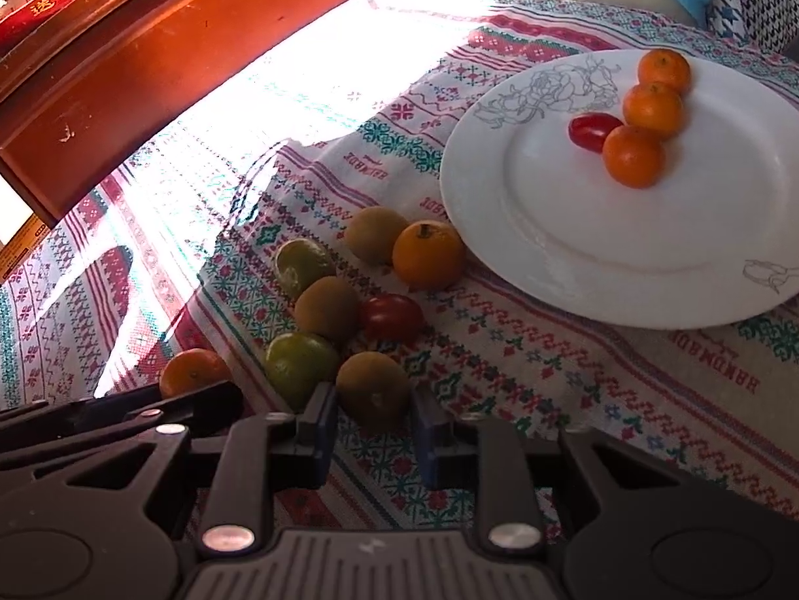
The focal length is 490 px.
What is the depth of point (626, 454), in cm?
7.4
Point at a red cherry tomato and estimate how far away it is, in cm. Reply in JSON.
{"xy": [594, 131], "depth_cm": 20.8}
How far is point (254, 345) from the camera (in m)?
0.227
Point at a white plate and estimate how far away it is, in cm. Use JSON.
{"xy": [672, 260], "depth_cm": 16.6}
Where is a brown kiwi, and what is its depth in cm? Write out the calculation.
Pixel: (374, 388)
Edges: (349, 417), (398, 364)
Size in pixels = sqrt((398 - 349)**2 + (417 - 364)**2) = 72 px
Actual size ~ 2.1 cm
Depth = focal length * actual size / size in pixels = 490 * 2.1 / 72 = 14.3 cm
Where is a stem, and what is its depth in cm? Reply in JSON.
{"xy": [424, 230], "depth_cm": 19.6}
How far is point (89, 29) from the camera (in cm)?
32.0
